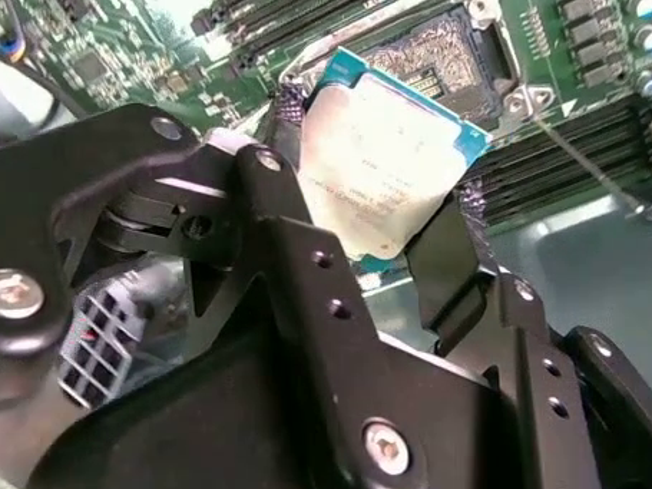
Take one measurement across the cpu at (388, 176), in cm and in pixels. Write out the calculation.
True size ≈ 4.3 cm
Edges: (300, 122), (439, 207)
Apparent size = sqrt((439 - 300)^2 + (207 - 122)^2) = 163 px
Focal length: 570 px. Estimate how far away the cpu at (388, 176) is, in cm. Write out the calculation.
Distance from the camera = focal length * true size / apparent size = 570 * 4.3 / 163 = 15.0 cm
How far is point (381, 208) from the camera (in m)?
0.150
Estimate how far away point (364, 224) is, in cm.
15.3
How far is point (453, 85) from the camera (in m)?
0.238
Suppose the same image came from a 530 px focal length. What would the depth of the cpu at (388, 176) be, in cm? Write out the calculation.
Distance from the camera = focal length * true size / apparent size = 530 * 4.3 / 163 = 14.0 cm
